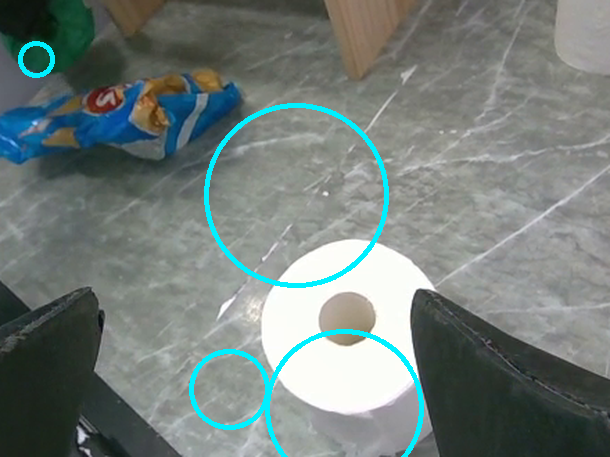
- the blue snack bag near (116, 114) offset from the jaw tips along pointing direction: 350 millimetres
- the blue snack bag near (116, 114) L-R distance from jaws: 150 millimetres left
